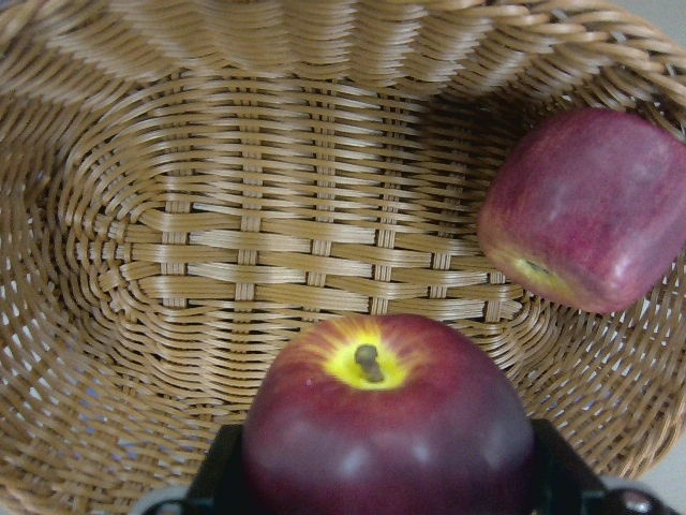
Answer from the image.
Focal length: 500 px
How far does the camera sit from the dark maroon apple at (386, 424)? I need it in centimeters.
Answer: ~12.2cm
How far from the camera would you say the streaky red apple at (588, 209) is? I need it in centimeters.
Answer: ~18.3cm
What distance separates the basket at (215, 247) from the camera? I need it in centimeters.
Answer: ~23.4cm
